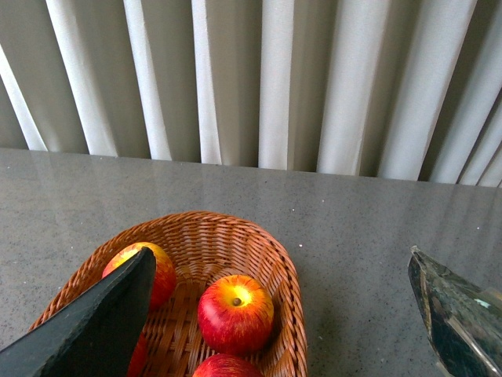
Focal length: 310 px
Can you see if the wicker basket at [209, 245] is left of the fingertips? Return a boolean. True
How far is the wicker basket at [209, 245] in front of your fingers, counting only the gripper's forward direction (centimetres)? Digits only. 25.0
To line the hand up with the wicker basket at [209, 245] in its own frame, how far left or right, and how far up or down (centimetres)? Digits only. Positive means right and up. -6.3, -20.1
